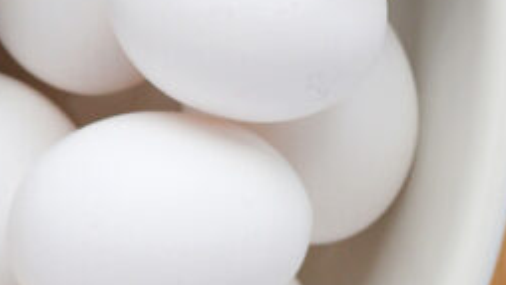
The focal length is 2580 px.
the white egg seen at 156,230 observed depth: 46.9 cm.
